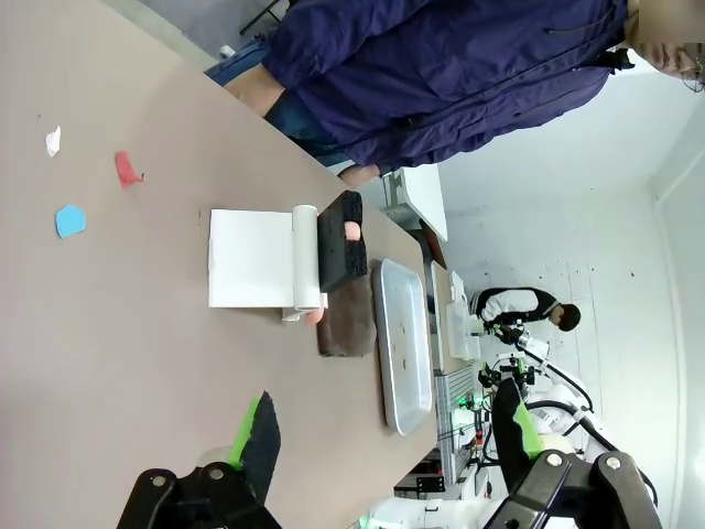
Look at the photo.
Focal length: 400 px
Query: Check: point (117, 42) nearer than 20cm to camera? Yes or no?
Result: no
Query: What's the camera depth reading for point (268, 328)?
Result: 45.9cm
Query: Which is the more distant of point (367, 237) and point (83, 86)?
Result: point (367, 237)
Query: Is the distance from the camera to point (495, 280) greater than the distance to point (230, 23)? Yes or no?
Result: yes
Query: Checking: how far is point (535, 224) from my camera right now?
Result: 362.9cm
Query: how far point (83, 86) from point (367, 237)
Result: 61.1cm
